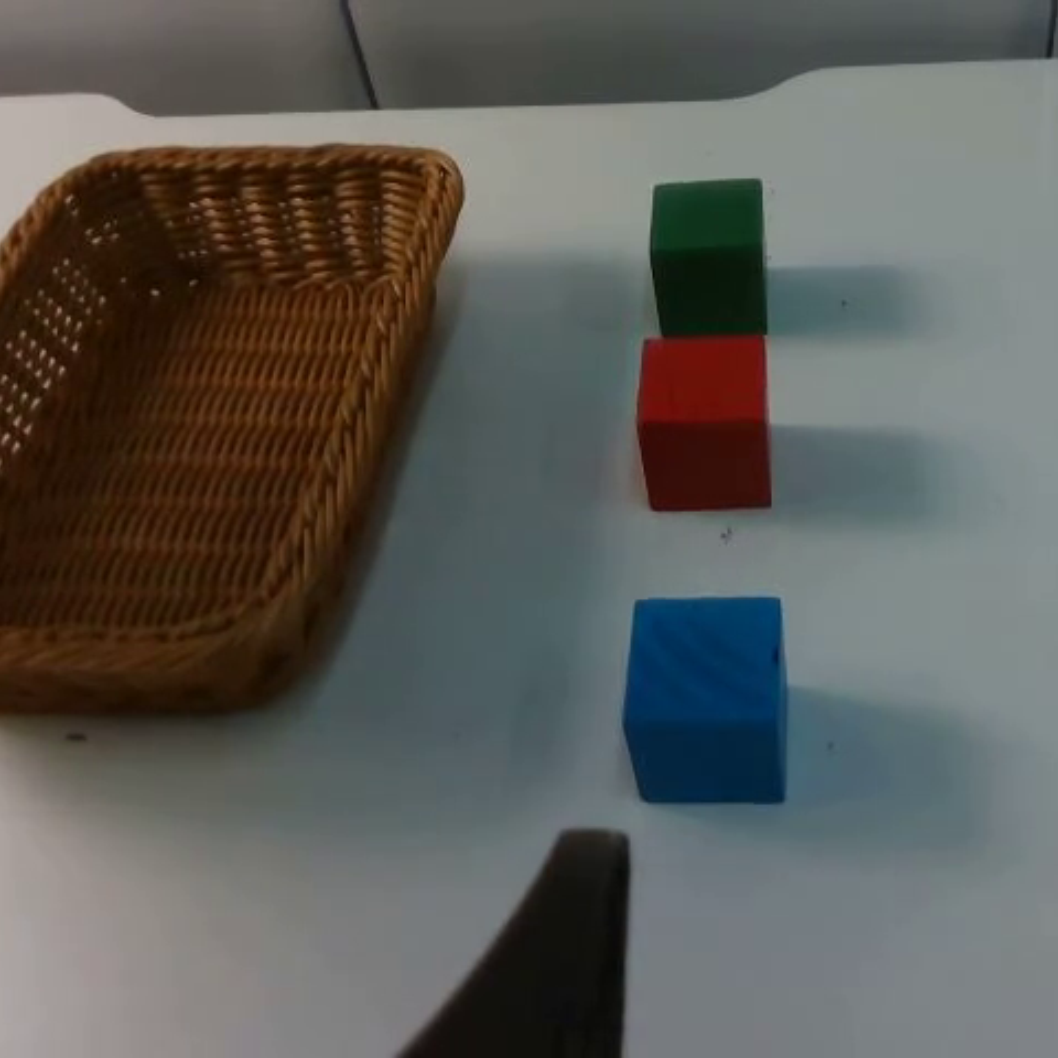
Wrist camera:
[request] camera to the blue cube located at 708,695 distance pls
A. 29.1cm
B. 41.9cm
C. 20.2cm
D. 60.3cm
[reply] B
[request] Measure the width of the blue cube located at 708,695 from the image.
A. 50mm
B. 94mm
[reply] A
